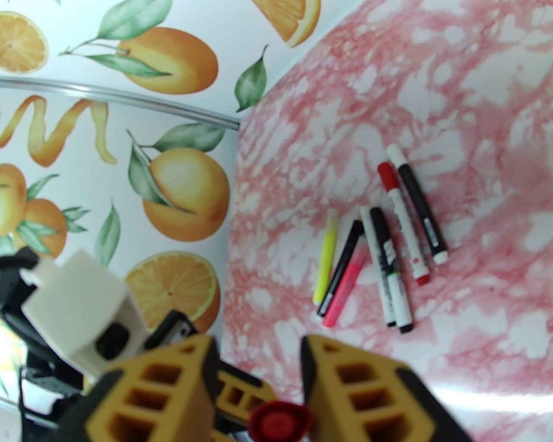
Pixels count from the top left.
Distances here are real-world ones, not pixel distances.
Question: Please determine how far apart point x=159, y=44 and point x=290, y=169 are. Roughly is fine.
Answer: 17 in

